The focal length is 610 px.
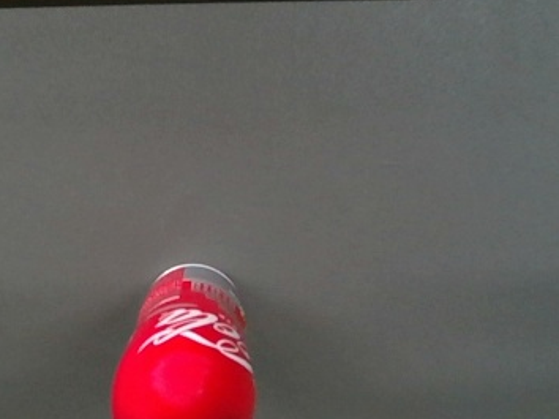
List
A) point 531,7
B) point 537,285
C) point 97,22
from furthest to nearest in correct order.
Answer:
1. point 537,285
2. point 531,7
3. point 97,22

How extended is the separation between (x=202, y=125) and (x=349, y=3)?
9.3 centimetres

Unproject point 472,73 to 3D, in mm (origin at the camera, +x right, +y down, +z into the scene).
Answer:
(95, -67, 322)

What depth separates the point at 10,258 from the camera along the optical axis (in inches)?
11.87

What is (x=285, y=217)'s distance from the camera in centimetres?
31.9

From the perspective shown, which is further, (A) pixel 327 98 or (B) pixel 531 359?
(B) pixel 531 359

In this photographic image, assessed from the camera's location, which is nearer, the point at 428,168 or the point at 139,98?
the point at 139,98

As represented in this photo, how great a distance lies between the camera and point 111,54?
0.296m

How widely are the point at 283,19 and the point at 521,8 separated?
0.118 metres

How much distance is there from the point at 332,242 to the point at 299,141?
0.182 ft

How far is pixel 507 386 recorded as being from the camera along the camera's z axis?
348 mm

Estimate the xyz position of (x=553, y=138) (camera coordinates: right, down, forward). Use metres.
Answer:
(0.139, -0.036, 0.332)

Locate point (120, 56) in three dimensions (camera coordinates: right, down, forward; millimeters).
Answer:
(-78, -75, 297)

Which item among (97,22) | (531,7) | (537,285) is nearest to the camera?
(97,22)

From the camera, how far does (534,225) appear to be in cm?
33.7

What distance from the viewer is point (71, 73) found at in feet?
0.967

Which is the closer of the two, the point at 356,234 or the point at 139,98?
the point at 139,98

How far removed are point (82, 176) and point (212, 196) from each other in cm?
6.7

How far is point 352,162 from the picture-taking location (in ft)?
1.049

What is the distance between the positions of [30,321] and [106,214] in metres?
0.071

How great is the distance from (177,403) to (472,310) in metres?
0.210

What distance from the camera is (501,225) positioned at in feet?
1.099

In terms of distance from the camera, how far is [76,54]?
0.294 metres
